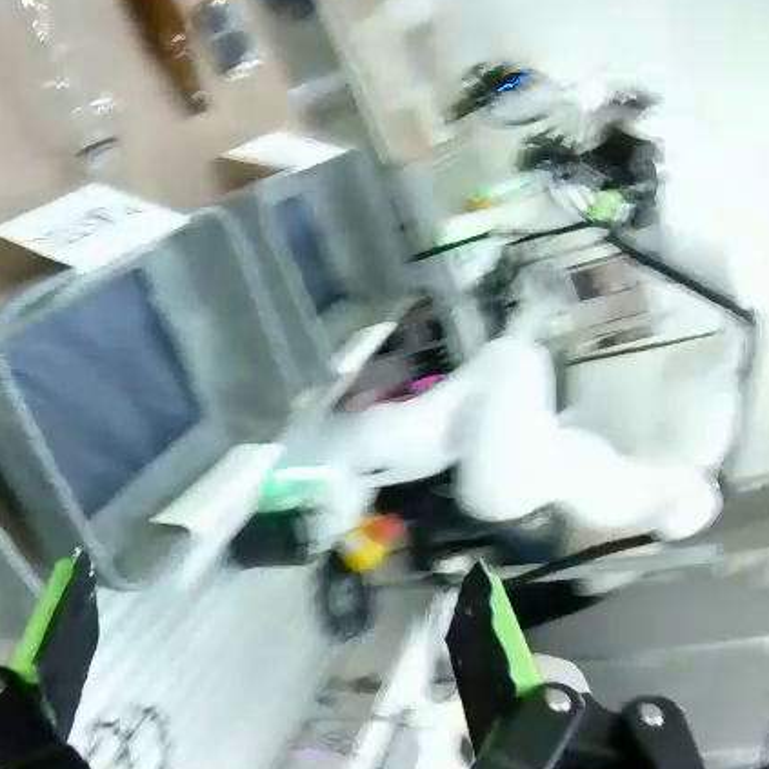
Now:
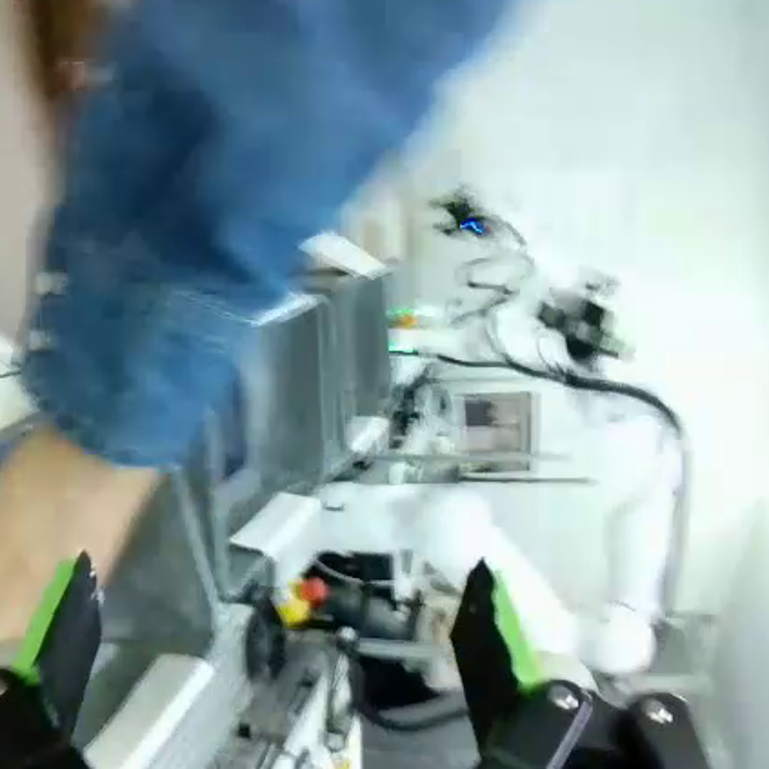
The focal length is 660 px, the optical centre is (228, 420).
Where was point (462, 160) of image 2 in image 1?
[493, 25]
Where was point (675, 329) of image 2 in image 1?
[766, 151]
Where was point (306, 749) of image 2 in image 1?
[405, 709]
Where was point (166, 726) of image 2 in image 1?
hidden
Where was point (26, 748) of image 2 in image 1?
on the gripper
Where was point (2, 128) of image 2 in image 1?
out of view
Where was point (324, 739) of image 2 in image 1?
[429, 692]
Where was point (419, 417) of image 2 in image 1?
[519, 304]
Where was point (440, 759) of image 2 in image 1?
[617, 662]
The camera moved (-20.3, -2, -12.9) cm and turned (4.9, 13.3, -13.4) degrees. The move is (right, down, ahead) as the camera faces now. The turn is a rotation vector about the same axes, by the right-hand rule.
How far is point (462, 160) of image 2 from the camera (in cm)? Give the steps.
Match in image 1: (493, 25)
Lens distortion: too large to triangulate
Estimated depth ~ 316.8 cm
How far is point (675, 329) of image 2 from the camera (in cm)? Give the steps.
Match in image 1: (766, 151)
Lens distortion: too large to triangulate
Estimated depth ~ 296.5 cm
